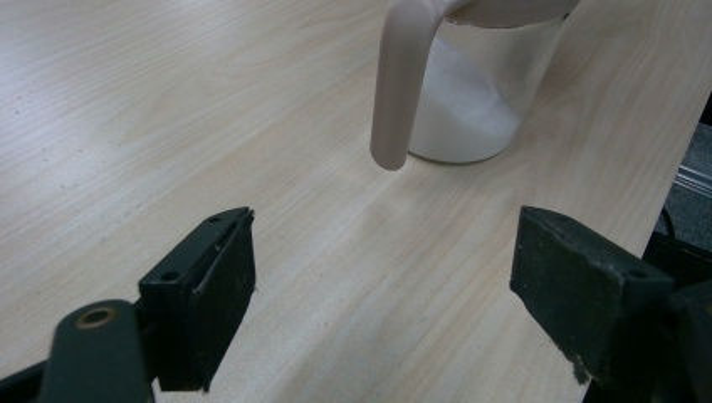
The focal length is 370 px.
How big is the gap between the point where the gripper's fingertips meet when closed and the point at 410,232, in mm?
60

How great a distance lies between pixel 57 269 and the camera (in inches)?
6.23

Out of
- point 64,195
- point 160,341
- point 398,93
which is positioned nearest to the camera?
point 160,341

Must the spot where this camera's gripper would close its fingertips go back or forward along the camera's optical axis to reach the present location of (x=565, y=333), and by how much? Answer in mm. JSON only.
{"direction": "back", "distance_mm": 37}

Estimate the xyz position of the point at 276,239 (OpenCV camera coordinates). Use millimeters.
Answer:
(-37, 17, 169)

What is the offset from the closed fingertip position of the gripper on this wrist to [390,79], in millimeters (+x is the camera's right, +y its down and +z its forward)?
(3, -52, 20)

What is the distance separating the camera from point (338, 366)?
13.6 centimetres

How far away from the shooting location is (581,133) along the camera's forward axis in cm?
21.4

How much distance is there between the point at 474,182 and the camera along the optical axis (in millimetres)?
190

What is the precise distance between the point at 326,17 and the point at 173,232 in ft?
0.706

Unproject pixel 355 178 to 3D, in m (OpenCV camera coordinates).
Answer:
(-0.001, -0.012, 0.191)

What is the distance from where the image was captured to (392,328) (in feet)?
0.474

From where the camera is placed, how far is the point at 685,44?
0.275 m

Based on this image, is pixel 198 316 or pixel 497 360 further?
pixel 497 360

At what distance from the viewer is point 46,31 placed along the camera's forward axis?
27.8 cm

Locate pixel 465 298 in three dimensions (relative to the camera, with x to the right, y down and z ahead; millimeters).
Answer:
(46, 40, 152)

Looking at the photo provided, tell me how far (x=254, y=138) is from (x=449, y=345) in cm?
14.8

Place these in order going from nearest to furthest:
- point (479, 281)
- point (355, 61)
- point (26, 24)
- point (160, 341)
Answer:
1. point (160, 341)
2. point (479, 281)
3. point (355, 61)
4. point (26, 24)

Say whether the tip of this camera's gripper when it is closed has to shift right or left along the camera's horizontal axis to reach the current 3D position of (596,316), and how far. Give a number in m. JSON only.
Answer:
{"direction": "right", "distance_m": 0.035}

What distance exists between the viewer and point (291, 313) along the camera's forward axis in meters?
0.148

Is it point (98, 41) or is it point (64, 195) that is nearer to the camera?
point (64, 195)

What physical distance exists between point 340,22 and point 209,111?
0.135m

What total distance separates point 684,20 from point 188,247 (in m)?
0.409

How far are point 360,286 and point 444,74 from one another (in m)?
0.099

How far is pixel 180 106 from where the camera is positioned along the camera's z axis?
225mm

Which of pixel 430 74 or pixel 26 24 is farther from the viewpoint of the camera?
pixel 26 24
